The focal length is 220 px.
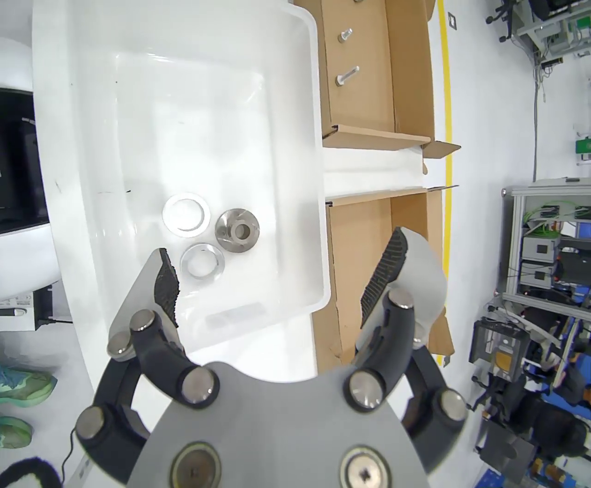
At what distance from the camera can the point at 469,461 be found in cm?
292.8

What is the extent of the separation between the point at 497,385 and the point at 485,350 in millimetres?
694

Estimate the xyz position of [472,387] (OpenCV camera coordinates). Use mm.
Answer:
(2260, 1766, 2372)

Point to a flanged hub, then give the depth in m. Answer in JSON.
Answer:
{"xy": [238, 230], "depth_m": 0.275}

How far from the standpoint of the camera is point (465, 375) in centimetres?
223.4

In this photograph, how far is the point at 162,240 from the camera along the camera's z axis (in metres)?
0.25

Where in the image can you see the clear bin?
(318, 137)

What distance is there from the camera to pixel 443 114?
61.84 inches

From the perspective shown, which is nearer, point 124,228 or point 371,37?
point 124,228

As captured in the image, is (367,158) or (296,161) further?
(367,158)

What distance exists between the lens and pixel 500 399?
2.32 metres

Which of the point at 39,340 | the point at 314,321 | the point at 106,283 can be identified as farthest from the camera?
the point at 39,340

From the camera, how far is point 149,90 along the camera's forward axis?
0.23 metres

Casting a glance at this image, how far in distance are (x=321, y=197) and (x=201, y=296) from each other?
0.19 m

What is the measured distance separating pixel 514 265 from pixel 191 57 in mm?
3092

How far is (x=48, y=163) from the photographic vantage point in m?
0.20

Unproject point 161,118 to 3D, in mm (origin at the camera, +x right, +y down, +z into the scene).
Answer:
(-132, -131, 241)

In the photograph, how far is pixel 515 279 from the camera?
206.4 centimetres

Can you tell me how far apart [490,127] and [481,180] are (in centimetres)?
51.8
